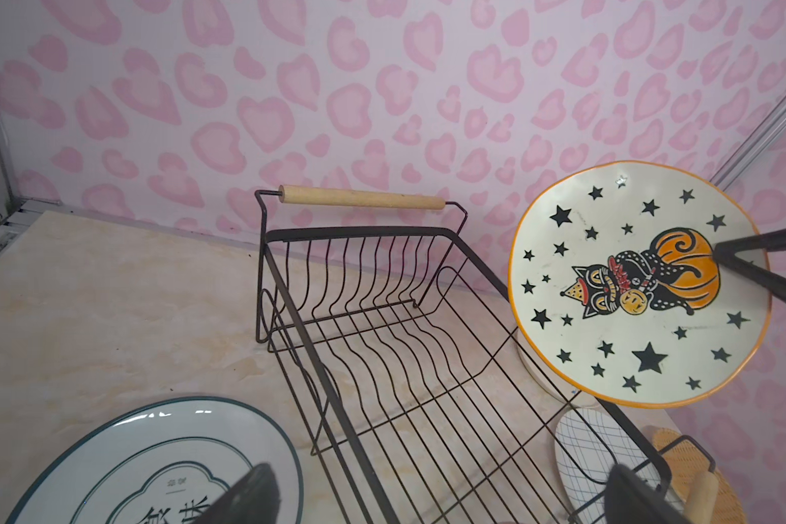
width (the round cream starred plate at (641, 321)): 0.19 m
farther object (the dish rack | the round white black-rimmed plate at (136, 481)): the dish rack
